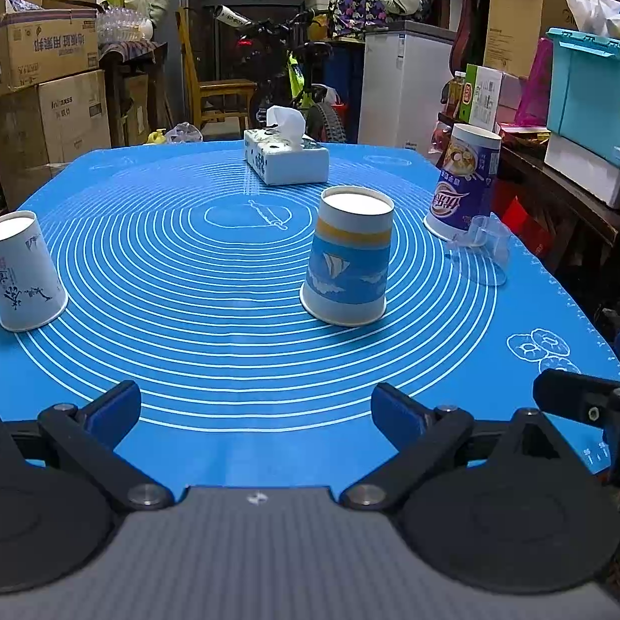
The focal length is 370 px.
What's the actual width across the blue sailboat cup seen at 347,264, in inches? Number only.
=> 2.1
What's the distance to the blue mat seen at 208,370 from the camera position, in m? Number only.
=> 0.223
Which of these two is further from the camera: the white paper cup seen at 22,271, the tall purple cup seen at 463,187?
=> tall purple cup
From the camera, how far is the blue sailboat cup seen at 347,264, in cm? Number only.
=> 23.1
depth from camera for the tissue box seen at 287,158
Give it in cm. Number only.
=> 44.1
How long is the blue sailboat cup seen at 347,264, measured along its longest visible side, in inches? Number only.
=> 3.8
